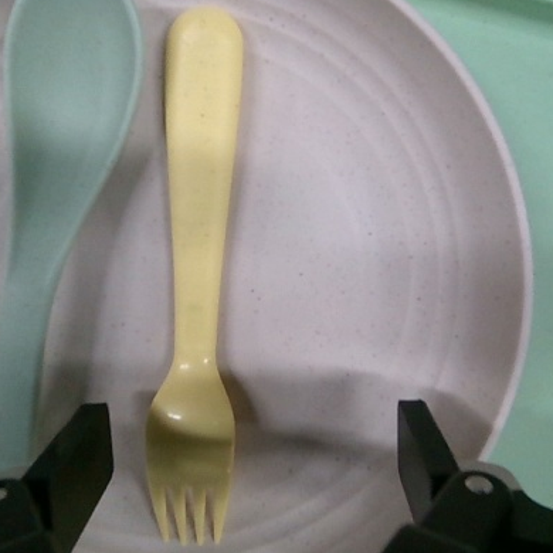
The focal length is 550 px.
My fingers need to get to the fork at (196,274). Left or right, up or down, forward or back, by how much each, in millimeters?
16 to the left, 44 up, 1 back

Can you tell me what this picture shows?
A fork and a spoon lie on a pale speckled plate over a green surface, with two black gripper fingers at the lower edges.

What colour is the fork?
Pale yellow

The spoon at (47,189), relative to the gripper: left side or right side?
left

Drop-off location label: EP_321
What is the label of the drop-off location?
EP_321

How far is the plate at (401,246) beyond where the jaws currently end, along the gripper axis, in millimeters? Digits only.
10

